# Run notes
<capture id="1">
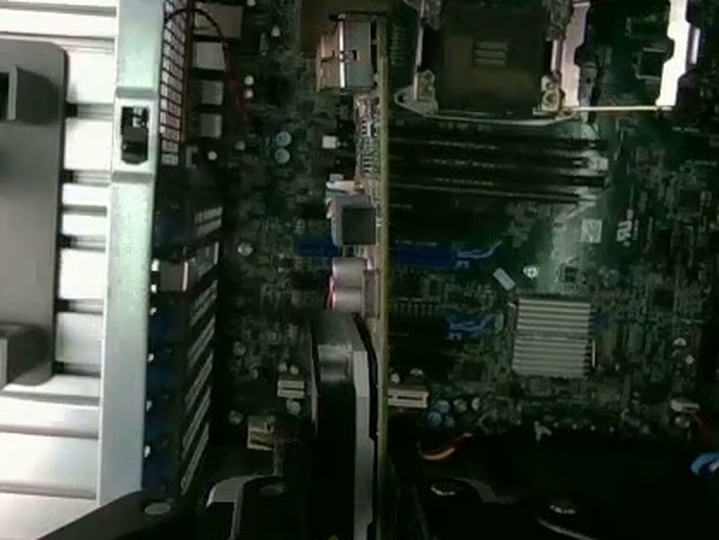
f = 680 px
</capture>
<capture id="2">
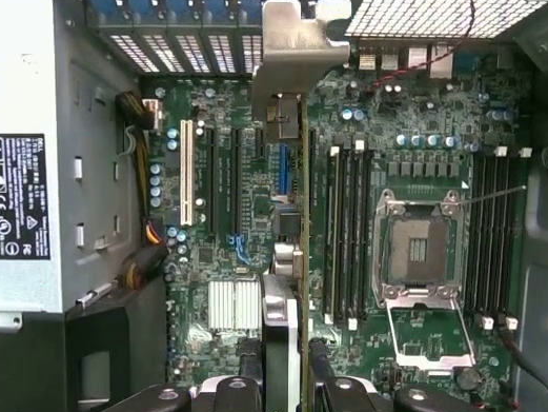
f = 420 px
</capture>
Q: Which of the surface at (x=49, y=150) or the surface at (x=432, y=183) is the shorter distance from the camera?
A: The surface at (x=49, y=150), it seems.
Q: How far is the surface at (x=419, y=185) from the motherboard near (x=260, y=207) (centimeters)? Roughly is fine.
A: Around 14 centimetres.
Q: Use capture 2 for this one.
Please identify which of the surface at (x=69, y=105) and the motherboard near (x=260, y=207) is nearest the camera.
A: Closer: the surface at (x=69, y=105)
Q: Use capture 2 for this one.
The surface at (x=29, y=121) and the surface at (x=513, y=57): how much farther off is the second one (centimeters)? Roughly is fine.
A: The surface at (x=513, y=57) is 13 centimetres farther back.
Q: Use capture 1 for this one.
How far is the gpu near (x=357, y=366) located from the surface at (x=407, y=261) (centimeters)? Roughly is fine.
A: My estimate is 26 centimetres.
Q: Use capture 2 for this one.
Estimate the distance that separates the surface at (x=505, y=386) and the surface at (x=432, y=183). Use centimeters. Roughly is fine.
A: Straight line: 19 centimetres.
